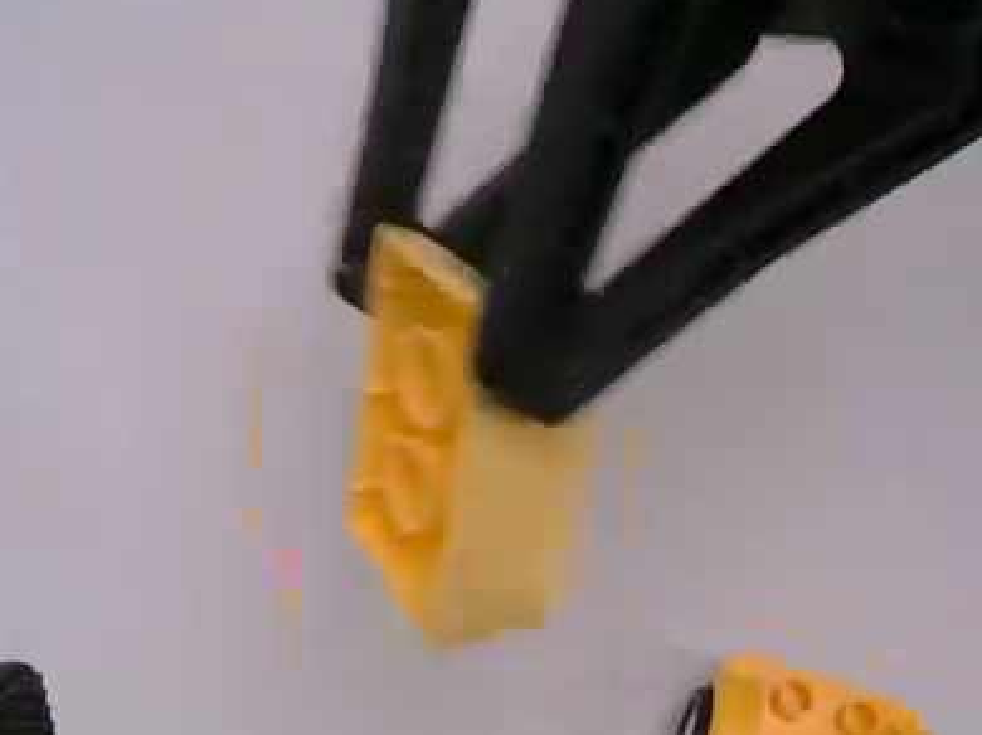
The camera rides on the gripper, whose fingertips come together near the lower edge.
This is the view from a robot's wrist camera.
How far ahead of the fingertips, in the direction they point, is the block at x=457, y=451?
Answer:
0.030 m forward.
